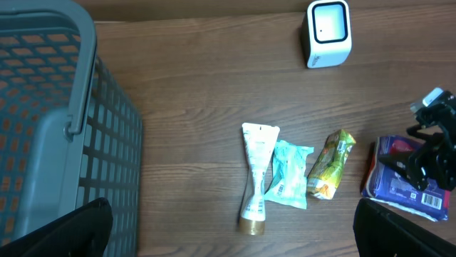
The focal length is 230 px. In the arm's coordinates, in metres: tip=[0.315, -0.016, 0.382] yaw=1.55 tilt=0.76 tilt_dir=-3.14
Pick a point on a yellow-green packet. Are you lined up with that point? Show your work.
Yellow-green packet: pixel (326, 172)
Spot straight below the gripper: (231, 202)
Offset right in the image ≈ 0.175 m
Offset up in the image ≈ 0.055 m
Image right, in the arm's axes = (cos(yaw), sin(yaw)) = (cos(1.55), sin(1.55)) = (0.021, 1.000)
Image up, in the arm's axes = (-sin(yaw), cos(yaw)) = (-1.000, 0.021)
Move = offset right × image right + offset up × image up = 0.175 × (0.021, 1.000) + 0.055 × (-1.000, 0.021) = (-0.051, 0.176) m
New position = tip + move = (0.315, -0.016) + (-0.051, 0.176) = (0.264, 0.160) m
Distance to move = √((-0.051)² + 0.176²) = 0.183 m
Lined up (within 0.02 m)? 0.183 ≥ 0.02, so no
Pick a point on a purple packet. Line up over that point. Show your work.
Purple packet: pixel (387, 188)
Spot straight below the gripper: (231, 202)
Offset right in the image ≈ 0.282 m
Offset up in the image ≈ 0.026 m
Image right, in the arm's axes = (cos(yaw), sin(yaw)) = (cos(1.55), sin(1.55)) = (0.021, 1.000)
Image up, in the arm's axes = (-sin(yaw), cos(yaw)) = (-1.000, 0.021)
Move = offset right × image right + offset up × image up = 0.282 × (0.021, 1.000) + 0.026 × (-1.000, 0.021) = (-0.020, 0.283) m
New position = tip + move = (0.315, -0.016) + (-0.020, 0.283) = (0.295, 0.267) m
Distance to move = √((-0.020)² + 0.283²) = 0.284 m
Lined up to begin with (within 0.02 m)? 0.284 ≥ 0.02, so no
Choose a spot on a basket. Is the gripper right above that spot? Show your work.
Basket: pixel (72, 122)
Spot straight below the gripper: (231, 202)
Offset right in the image ≈ -0.158 m
Offset up in the image ≈ 0.076 m
Image right, in the arm's axes = (cos(yaw), sin(yaw)) = (cos(1.55), sin(1.55)) = (0.021, 1.000)
Image up, in the arm's axes = (-sin(yaw), cos(yaw)) = (-1.000, 0.021)
Move = offset right × image right + offset up × image up = -0.158 × (0.021, 1.000) + 0.076 × (-1.000, 0.021) = (-0.079, -0.156) m
New position = tip + move = (0.315, -0.016) + (-0.079, -0.156) = (0.236, -0.172) m
Distance to move = √((-0.079)² + (-0.156)²) = 0.175 m
Lined up (within 0.02 m)? 0.175 ≥ 0.02, so no
